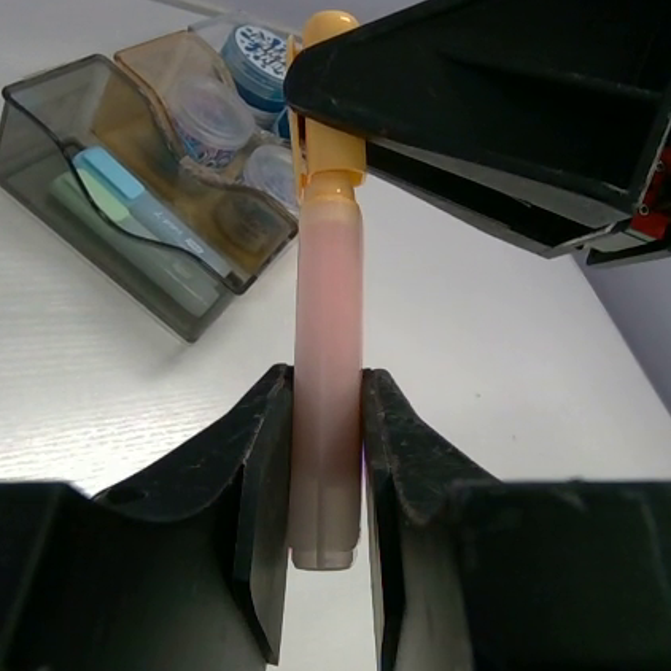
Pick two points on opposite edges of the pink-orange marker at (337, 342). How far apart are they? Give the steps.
Actual size ≈ 1.4 cm
Endpoints: (296, 342), (361, 343)
Size in pixels = √((361 − 296)² + (343 − 342)²) = 65 px
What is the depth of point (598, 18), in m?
0.131
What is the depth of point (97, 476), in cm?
30.0
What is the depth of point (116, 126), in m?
0.403
